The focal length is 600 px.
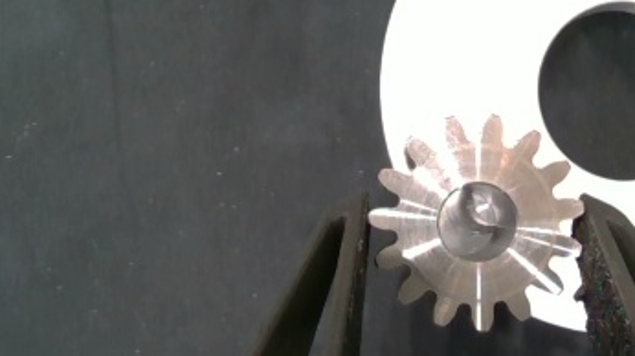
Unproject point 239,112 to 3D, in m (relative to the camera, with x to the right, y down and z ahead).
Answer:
(-0.021, -0.018, 0.179)

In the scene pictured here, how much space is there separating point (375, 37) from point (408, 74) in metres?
0.016

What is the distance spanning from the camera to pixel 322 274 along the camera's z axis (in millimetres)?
103

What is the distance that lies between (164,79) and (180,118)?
0.012 metres

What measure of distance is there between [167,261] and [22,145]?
52mm

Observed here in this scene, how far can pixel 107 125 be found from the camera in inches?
7.18

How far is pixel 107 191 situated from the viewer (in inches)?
7.13

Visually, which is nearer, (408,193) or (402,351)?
(408,193)

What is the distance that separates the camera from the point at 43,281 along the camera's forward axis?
182 millimetres

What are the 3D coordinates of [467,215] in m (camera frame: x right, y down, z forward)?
(0.028, 0.007, 0.110)

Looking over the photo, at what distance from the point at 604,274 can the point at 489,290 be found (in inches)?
0.91

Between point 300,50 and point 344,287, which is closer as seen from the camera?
point 344,287

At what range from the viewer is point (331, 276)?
105 millimetres

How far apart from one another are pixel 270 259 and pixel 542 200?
0.089 meters

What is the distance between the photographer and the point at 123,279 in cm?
17.9

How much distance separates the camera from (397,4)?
17.0 centimetres

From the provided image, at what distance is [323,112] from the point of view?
0.577 ft

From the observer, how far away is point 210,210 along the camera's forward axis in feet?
0.583

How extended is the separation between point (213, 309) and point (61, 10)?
0.095m

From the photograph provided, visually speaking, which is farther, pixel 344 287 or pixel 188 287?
pixel 188 287

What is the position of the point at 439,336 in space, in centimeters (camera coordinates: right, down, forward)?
(3.6, 4.6, 16.8)
